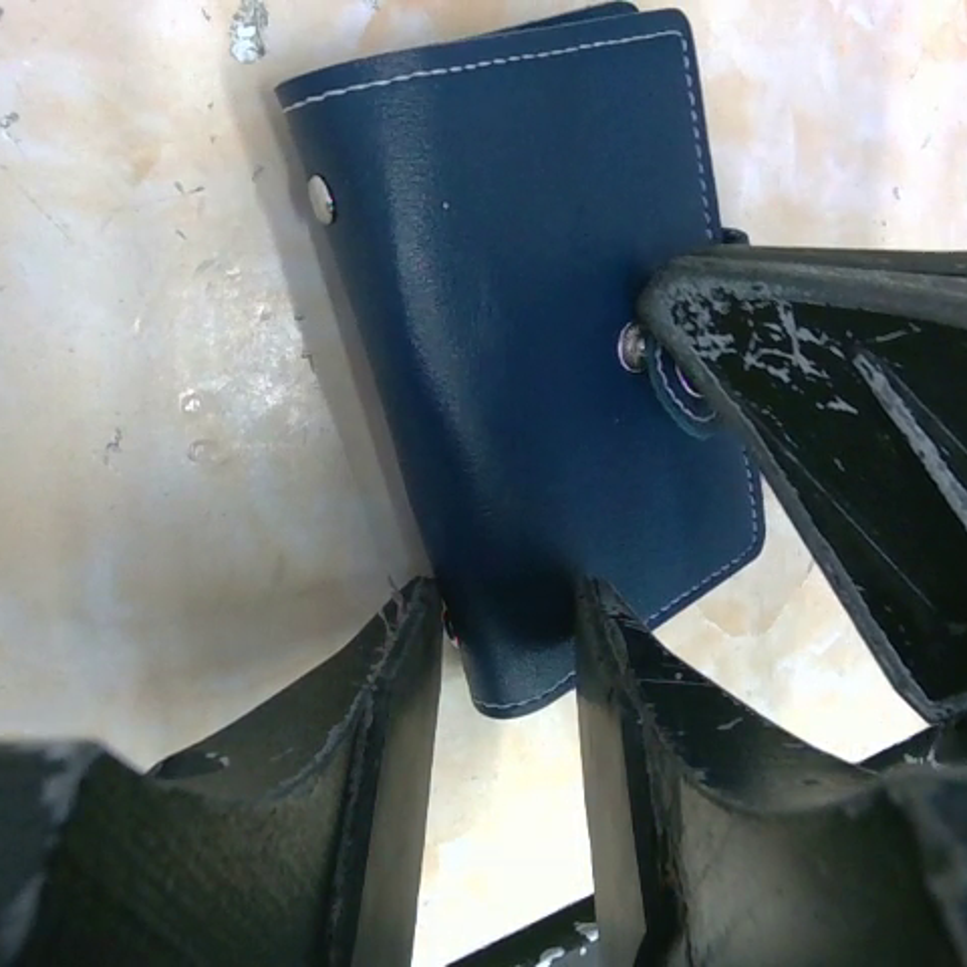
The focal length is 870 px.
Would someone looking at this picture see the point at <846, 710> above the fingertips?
No.
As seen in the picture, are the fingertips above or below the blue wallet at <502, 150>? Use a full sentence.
The fingertips appear below the blue wallet at <502, 150> in the picture.
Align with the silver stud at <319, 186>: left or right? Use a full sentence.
From the hand's current position, the silver stud at <319, 186> is to the left.
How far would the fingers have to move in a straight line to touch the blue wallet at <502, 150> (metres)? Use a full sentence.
The straight-line distance between the gripper tips and the blue wallet at <502, 150> is 0.072 metres.
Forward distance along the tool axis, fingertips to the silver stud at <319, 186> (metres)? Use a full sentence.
For the fingertips to be even with the silver stud at <319, 186>, the arm must advance 0.029 metres.
